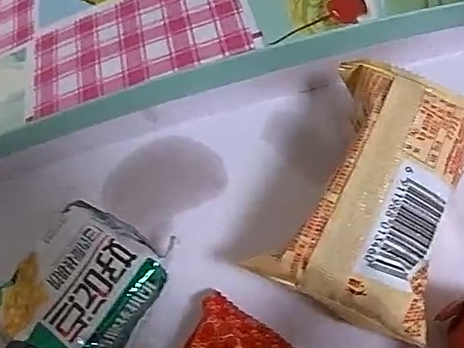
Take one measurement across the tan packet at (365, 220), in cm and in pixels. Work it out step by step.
Physical size ≈ 8.8 cm
Opposite edges: (329, 311), (424, 77)
Apparent size = √((424 − 329)² + (311 − 77)²) = 253 px
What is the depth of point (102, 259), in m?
0.183
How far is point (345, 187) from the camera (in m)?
0.160
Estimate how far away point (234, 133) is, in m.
0.226
